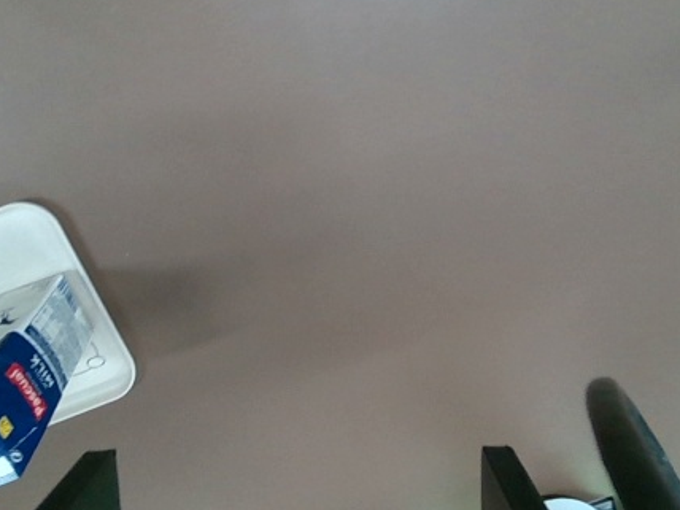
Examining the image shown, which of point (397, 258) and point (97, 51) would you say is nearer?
point (97, 51)

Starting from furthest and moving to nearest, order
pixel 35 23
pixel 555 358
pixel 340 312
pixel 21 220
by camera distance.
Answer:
1. pixel 555 358
2. pixel 340 312
3. pixel 21 220
4. pixel 35 23

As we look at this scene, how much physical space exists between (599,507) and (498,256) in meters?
0.367

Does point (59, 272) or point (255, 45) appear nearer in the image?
point (255, 45)

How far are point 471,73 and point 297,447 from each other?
43.7cm

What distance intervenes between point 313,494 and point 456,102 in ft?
1.525

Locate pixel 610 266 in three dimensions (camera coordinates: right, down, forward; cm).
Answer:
(28.9, 1.2, 65.4)

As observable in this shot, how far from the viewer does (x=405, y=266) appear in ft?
2.064

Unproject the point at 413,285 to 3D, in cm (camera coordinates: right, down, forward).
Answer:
(7.6, 3.1, 63.8)

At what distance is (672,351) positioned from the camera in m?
0.699

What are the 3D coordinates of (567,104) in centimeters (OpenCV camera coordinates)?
(22.1, -14.6, 58.8)

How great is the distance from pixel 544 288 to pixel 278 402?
0.309 meters

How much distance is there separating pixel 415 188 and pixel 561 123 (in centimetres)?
15.6

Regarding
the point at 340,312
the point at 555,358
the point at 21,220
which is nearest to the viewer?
the point at 21,220

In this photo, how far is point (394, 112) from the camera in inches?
22.60

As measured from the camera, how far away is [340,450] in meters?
0.699

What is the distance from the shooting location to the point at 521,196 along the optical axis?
61.6cm

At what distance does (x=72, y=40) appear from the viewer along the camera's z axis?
524 millimetres

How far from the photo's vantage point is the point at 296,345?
2.124ft

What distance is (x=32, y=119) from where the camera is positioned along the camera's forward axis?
0.543 meters

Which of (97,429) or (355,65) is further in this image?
(97,429)

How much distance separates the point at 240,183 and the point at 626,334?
454mm

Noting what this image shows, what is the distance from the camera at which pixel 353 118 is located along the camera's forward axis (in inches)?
22.52
